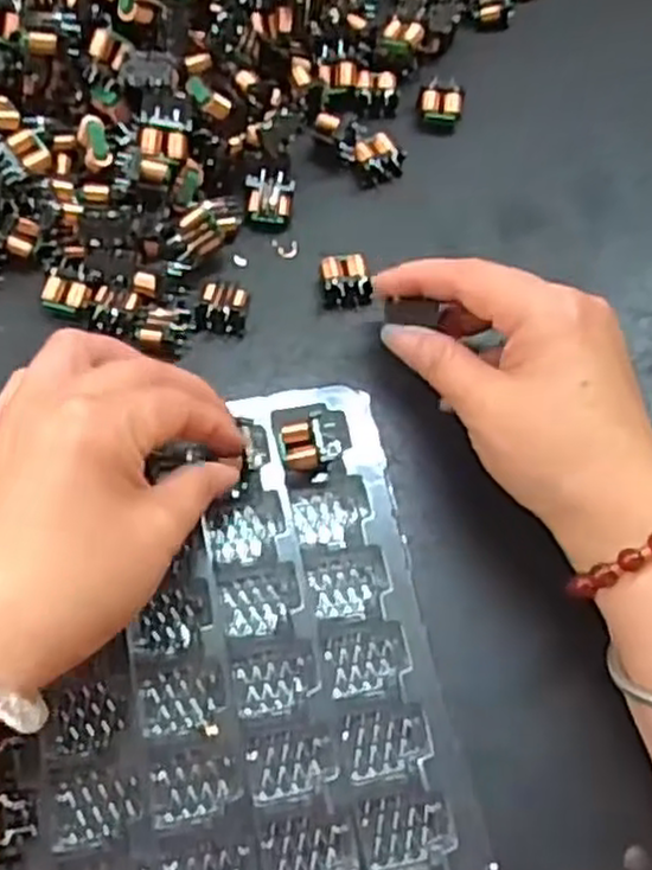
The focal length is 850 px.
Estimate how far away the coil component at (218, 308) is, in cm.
36.2
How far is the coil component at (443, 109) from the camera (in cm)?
41.3
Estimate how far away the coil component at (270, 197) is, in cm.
38.5
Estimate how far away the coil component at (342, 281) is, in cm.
37.1
